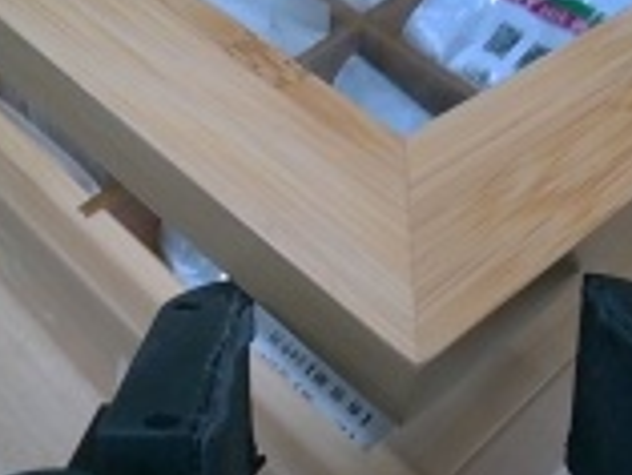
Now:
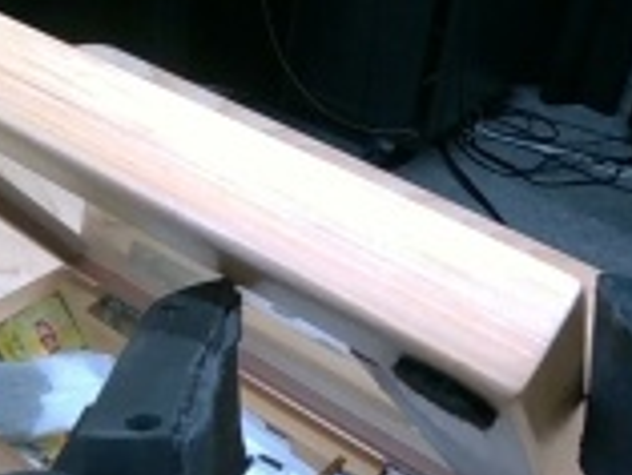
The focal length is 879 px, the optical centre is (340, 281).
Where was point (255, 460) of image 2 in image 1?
out of view
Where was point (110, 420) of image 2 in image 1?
on the gripper
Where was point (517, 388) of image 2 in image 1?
moved
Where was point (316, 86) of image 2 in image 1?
out of view
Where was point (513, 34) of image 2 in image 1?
out of view
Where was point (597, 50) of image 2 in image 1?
out of view
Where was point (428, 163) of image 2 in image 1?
out of view
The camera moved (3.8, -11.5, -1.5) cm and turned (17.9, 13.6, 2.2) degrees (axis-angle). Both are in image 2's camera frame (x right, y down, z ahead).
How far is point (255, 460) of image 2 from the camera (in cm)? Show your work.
Match in image 1: out of view, so can't triangulate
Depth ≈ 30.8 cm
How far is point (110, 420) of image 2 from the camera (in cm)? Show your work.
Match in image 1: it moves with the camera, so can't triangulate
Depth ≈ 7.3 cm
